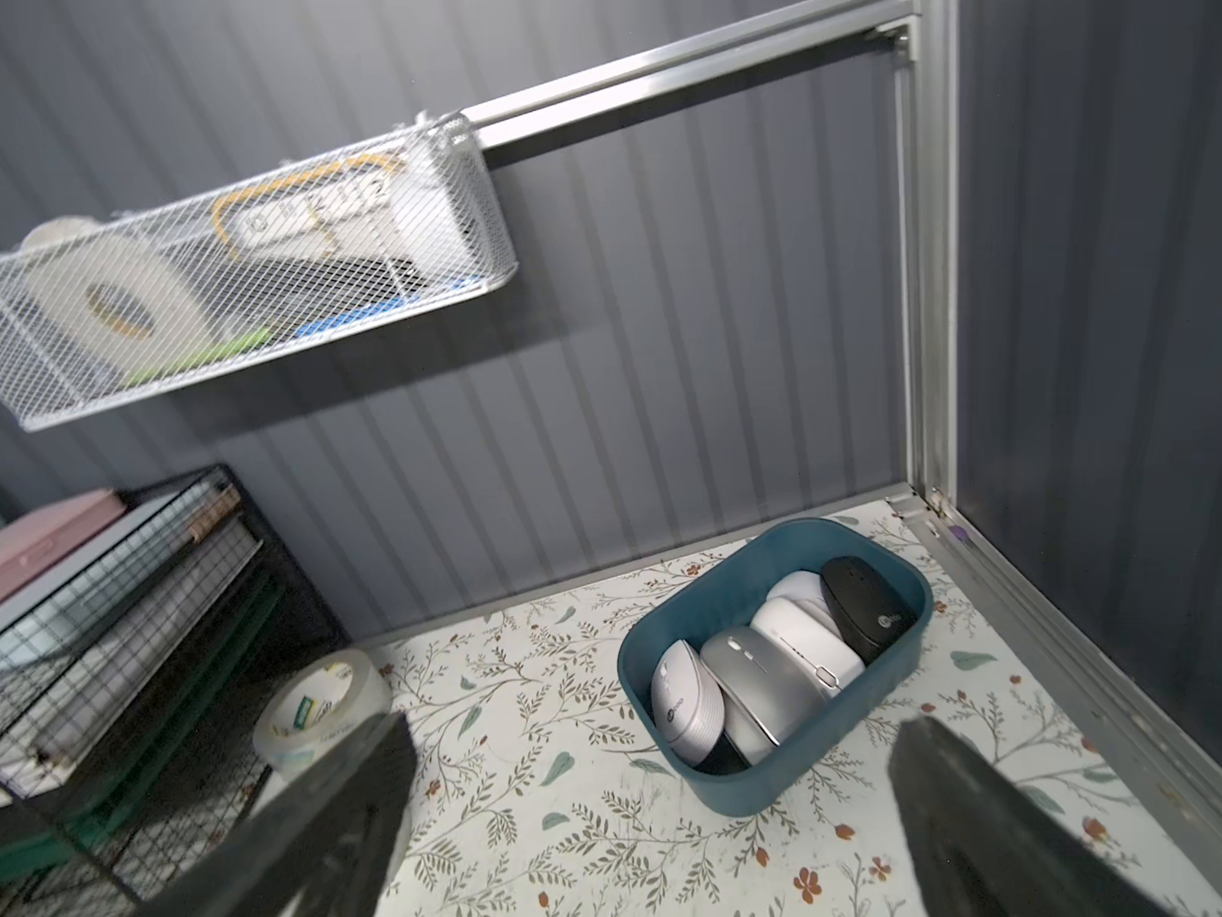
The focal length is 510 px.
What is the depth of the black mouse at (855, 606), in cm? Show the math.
Physical size ≈ 5.7 cm
Edge pixels: (837, 624), (884, 579)
Size in the image = sqrt((884 - 837)^2 + (624 - 579)^2) = 65 px
Depth = focal length * physical size / size in the image = 510 * 5.7 / 65 = 44.7 cm
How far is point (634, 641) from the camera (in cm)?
44.7
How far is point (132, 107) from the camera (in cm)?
41.1
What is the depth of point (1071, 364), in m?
0.38
